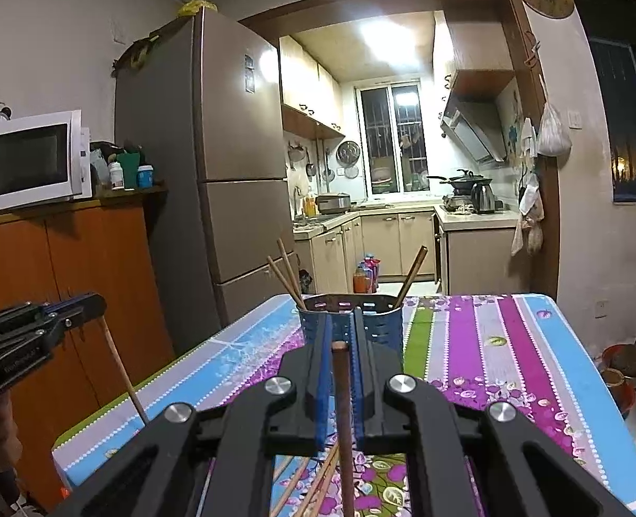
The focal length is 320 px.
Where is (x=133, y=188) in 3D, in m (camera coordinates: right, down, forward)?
(-0.652, -0.236, 0.976)

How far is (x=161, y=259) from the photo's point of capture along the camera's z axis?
1.19 metres

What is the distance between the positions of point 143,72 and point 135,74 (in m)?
0.08

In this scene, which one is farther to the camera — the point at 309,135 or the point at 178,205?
the point at 309,135

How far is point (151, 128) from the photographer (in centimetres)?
109.1

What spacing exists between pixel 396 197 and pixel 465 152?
959 mm

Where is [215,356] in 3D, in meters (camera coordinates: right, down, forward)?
(-0.215, 0.204, 0.623)

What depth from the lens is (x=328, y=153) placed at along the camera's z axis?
12.029 ft

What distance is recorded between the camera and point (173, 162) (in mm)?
1065

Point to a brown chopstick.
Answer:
(345, 449)

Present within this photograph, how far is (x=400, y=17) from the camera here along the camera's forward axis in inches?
74.40

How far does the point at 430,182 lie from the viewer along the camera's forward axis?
11.481 feet

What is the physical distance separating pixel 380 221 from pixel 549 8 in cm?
255.1

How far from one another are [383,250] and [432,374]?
2885mm

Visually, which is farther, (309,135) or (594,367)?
(309,135)

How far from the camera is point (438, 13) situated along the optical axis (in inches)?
62.71

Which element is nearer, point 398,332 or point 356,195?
point 398,332

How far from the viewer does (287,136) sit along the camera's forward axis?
2.94 meters
